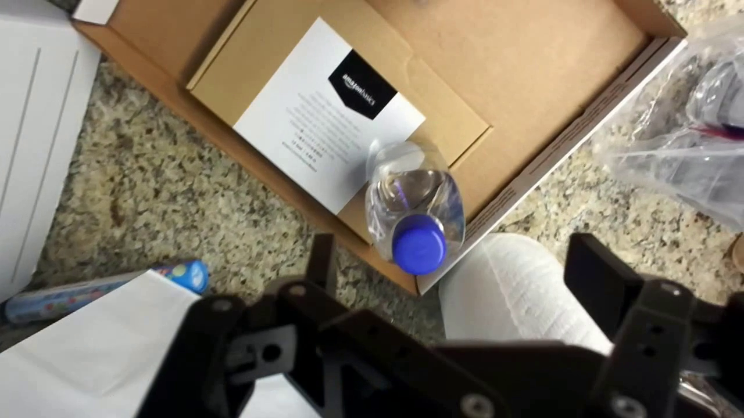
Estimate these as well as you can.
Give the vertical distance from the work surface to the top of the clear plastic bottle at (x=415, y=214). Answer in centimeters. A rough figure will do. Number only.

21

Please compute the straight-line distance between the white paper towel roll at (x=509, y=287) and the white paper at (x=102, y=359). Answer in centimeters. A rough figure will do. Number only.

33

